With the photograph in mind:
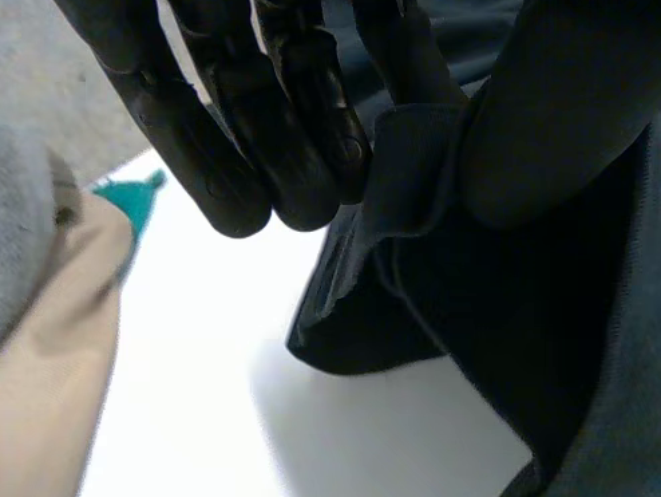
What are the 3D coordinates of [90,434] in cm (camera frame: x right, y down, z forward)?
(-11.0, 8.6, 25.1)

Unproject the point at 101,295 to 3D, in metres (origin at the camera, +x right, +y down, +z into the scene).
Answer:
(-0.143, 0.029, 0.338)

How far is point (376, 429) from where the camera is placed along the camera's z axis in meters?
0.184

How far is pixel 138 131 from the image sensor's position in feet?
2.071

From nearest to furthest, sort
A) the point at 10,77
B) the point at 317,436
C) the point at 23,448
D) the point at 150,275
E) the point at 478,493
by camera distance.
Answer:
1. the point at 478,493
2. the point at 317,436
3. the point at 23,448
4. the point at 150,275
5. the point at 10,77

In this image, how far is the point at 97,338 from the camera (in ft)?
0.988

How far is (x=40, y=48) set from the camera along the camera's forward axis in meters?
0.561

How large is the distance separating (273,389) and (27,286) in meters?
0.166

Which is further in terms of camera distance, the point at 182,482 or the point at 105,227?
the point at 105,227

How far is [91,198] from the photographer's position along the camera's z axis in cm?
41.5

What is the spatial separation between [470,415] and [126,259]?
28.1 centimetres

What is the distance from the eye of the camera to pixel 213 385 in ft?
0.795

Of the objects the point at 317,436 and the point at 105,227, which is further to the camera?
the point at 105,227

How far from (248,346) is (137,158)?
1.474ft

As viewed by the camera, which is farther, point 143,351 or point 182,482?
point 143,351

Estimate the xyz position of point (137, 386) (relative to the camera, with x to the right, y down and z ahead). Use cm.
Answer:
(-9.5, 6.8, 26.7)

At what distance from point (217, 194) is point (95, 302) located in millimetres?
246

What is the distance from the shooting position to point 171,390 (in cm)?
25.2

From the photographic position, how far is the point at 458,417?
0.173m

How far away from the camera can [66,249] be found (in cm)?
34.2

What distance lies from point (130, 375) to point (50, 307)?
70mm

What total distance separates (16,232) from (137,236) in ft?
0.366

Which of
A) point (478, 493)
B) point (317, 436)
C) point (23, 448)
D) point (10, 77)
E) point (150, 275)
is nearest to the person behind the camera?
point (478, 493)
